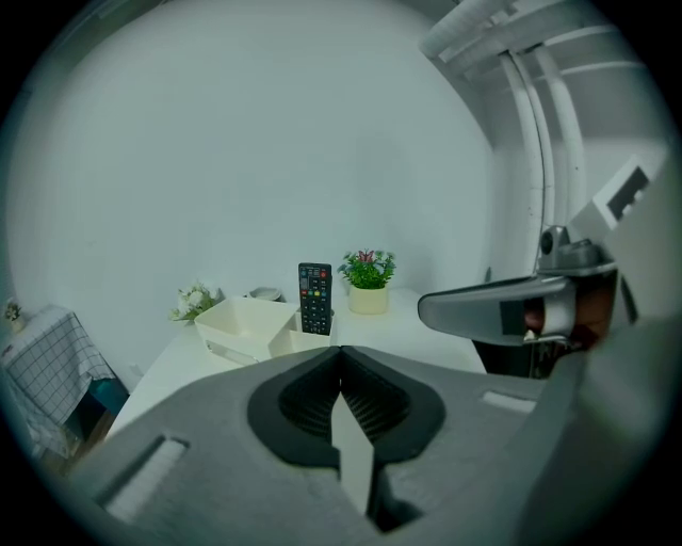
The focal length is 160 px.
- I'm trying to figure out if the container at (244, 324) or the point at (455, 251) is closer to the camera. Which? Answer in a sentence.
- Of the container at (244, 324) and the point at (455, 251), the camera is closer to the container at (244, 324).
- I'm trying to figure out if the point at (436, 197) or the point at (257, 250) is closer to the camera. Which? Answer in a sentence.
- Of the point at (436, 197) and the point at (257, 250), the camera is closer to the point at (257, 250).
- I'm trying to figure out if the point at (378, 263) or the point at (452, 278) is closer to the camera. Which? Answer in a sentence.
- Of the point at (378, 263) and the point at (452, 278), the camera is closer to the point at (378, 263).
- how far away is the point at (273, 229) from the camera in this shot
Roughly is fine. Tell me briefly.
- The depth of the point at (273, 229) is 458 mm.
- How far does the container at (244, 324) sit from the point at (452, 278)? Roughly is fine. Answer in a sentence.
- The straight-line distance between the point at (452, 278) and the container at (244, 324) is 893 mm.
